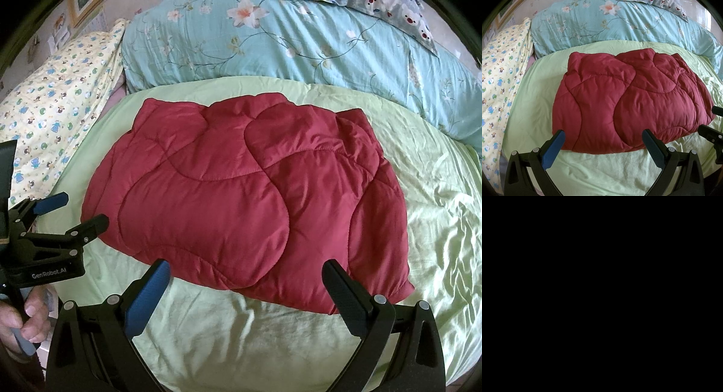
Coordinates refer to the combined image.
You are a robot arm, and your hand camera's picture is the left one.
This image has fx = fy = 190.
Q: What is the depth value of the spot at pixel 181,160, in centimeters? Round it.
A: 22 centimeters
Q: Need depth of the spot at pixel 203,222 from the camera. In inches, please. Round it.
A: 7 inches
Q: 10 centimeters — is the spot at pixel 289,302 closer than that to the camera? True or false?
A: False
